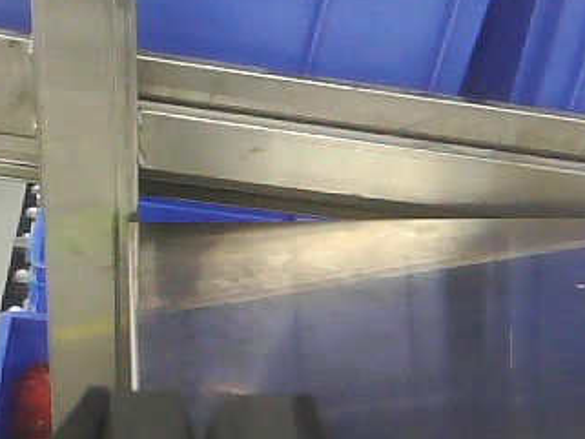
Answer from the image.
### How far from the spot at (x=551, y=181) is the spot at (x=59, y=10) in meters?
That's roughly 0.362 metres.

### What's the camera's distance to the spot at (x=321, y=436) in meters?
I'd say 0.107 metres.

### Camera-to-spot at (x=339, y=104) range in meters?
Maybe 0.650 metres.

### Determine whether the spot at (x=551, y=181) or the spot at (x=400, y=365) is closer to the camera.
The spot at (x=400, y=365) is nearer.

### How far from the spot at (x=545, y=124) is the spot at (x=61, y=90) in meters?
About 0.356 metres, straight-line.

### How far is the spot at (x=400, y=365) from the spot at (x=339, y=104) in meters?
Just about 0.269 metres.

### How far back from the spot at (x=59, y=10) is the spot at (x=545, y=124) along the optical axis in meters?
0.158 metres more distance.

